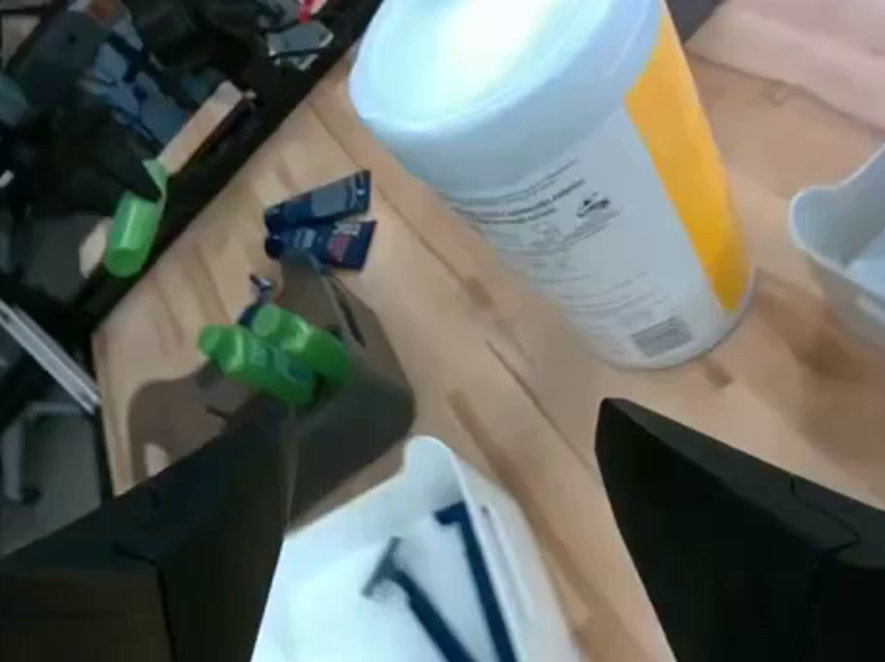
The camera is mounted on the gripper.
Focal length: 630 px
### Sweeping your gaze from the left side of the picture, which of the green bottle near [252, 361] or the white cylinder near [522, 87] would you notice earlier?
the green bottle

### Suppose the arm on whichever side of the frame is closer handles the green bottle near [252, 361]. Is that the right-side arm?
no

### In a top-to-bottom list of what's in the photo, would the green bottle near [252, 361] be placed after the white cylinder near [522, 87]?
yes

